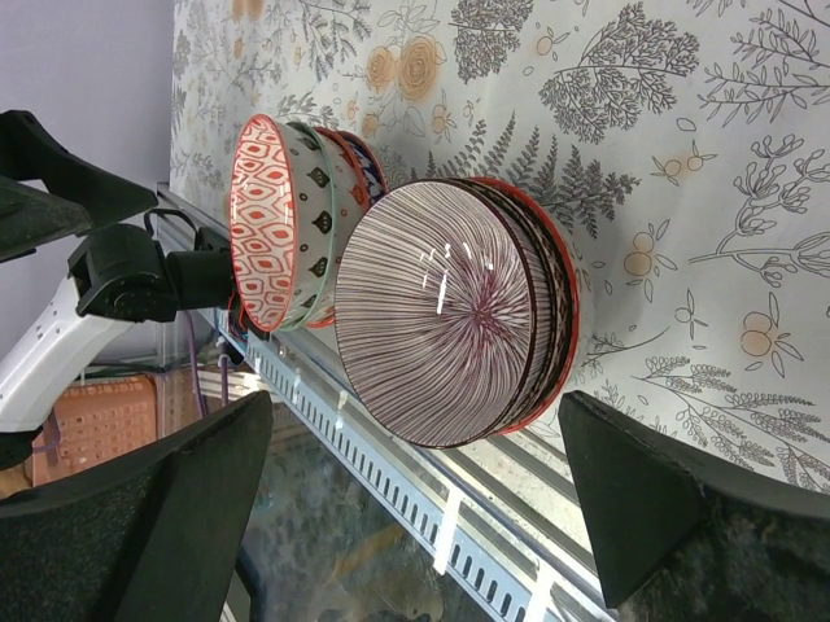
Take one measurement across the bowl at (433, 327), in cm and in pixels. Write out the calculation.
True size ~ 11.1 cm
Edges: (434, 182), (434, 446)
Size in pixels = 446 - 182 = 264 px
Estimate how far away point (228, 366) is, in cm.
61.0
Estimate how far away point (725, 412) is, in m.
0.212
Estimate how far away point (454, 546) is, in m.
0.343
